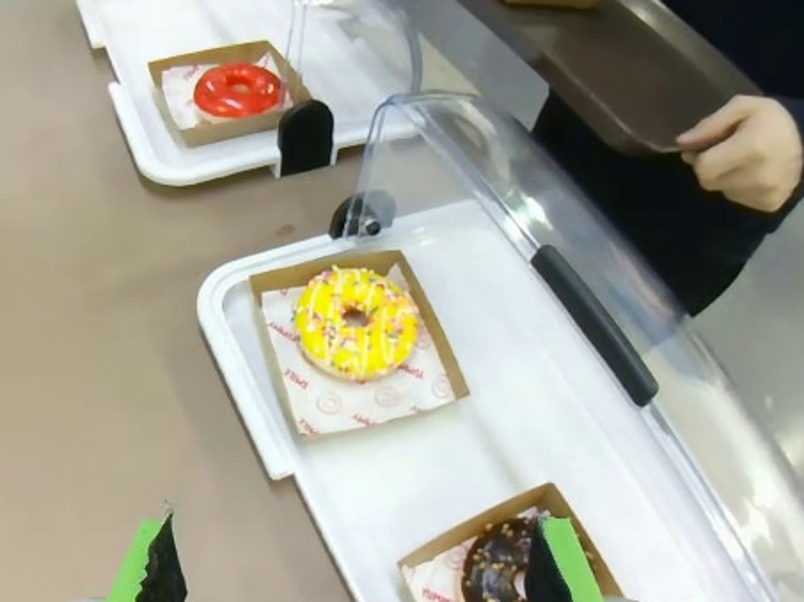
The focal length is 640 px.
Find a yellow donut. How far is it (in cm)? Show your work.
Location: (357, 322)
Edges: (301, 296), (410, 351)
Size in pixels = sqrt((410 - 301)**2 + (351 - 296)**2) = 122 px
Real size ~ 9.2 cm
Depth = focal length * real size / size in pixels = 640 * 9.2 / 122 = 48.3 cm
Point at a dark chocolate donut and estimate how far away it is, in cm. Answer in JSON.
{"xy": [499, 553], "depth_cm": 38.6}
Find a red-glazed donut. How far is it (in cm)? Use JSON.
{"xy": [235, 91], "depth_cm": 60.9}
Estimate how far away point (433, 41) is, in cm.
242.5
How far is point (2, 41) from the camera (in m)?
0.69
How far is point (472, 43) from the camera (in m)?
2.46
